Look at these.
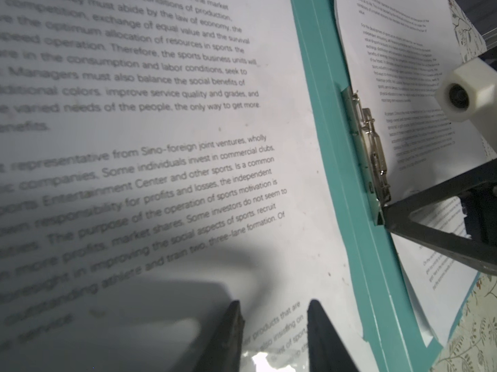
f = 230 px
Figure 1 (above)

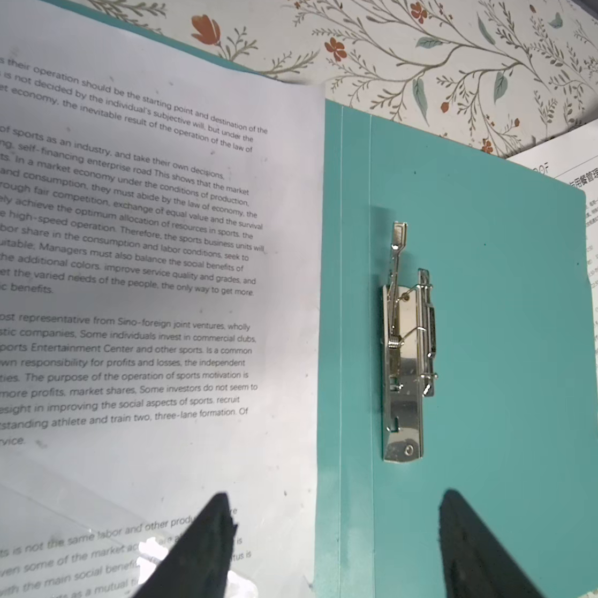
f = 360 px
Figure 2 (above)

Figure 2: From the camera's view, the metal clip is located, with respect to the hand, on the right.
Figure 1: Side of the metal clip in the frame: right.
